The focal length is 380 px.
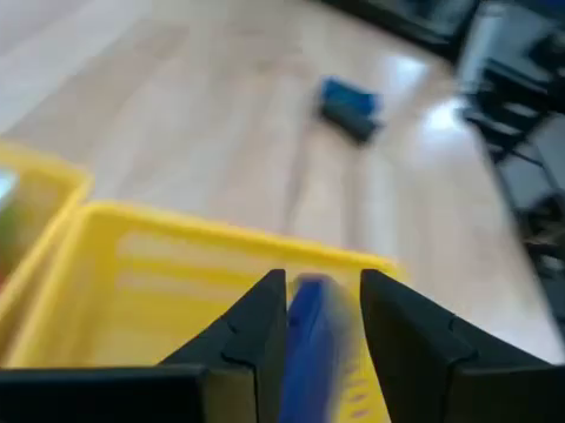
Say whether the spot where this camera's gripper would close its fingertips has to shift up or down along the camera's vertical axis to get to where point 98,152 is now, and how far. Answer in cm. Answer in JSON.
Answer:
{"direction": "up", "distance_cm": 6.0}

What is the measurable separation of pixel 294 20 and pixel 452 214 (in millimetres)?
352

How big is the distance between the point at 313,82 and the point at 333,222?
207 mm

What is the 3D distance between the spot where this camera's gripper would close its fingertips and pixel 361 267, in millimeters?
89

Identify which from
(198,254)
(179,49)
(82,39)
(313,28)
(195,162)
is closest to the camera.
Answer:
(198,254)

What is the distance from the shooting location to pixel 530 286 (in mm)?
324

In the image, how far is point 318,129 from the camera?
36.8cm

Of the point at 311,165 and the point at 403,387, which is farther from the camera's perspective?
the point at 311,165

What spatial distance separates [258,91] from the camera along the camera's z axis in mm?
376

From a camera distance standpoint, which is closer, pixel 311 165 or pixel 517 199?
pixel 311 165

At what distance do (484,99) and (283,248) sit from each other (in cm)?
67.3

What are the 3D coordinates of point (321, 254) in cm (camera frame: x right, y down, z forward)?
(1.9, 2.1, 18.7)

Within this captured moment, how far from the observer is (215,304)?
0.636ft

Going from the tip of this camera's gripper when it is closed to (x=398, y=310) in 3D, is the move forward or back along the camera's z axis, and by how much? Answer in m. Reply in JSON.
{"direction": "back", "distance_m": 0.031}

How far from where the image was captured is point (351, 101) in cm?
39.6

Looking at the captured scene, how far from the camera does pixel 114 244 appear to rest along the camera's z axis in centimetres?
16.7

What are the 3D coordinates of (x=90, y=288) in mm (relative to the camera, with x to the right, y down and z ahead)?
(-84, 34, 166)

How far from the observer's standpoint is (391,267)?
0.20 meters

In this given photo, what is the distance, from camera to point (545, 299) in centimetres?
31.9

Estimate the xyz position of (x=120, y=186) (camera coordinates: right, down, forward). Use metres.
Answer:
(-0.103, -0.016, 0.243)

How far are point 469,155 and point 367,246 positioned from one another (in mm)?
242

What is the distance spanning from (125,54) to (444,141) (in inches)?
13.92

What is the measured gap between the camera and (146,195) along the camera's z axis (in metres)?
0.24

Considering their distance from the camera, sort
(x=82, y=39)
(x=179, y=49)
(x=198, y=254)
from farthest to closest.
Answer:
(x=179, y=49)
(x=82, y=39)
(x=198, y=254)

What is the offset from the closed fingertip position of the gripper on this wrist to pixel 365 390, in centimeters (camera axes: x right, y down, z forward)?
(2.7, 6.4, 6.7)

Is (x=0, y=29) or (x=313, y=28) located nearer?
(x=0, y=29)

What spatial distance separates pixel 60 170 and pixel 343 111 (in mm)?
273
